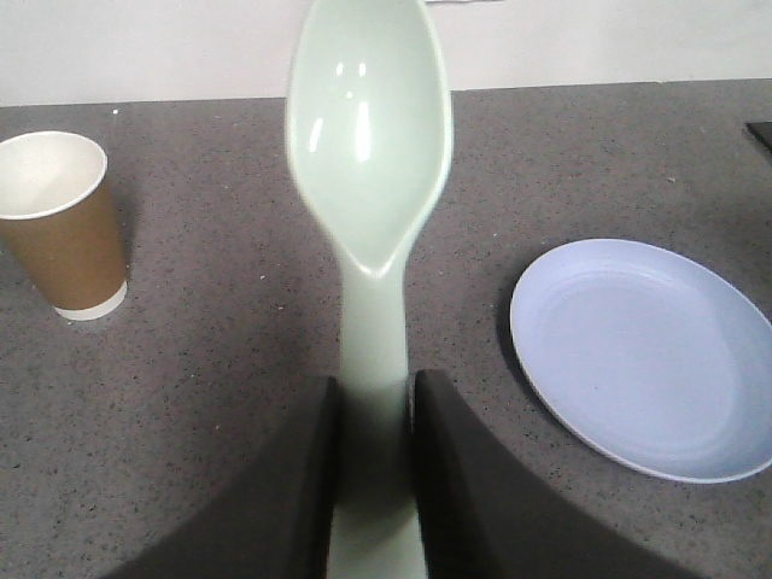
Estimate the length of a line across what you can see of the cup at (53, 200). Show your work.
Physical size ≈ 14.7 cm
Edges: (41, 132), (75, 318)
Apparent size = √((75 - 41)² + (318 - 132)²) = 189 px
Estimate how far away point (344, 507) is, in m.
0.11
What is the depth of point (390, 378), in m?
0.12
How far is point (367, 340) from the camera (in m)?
0.12
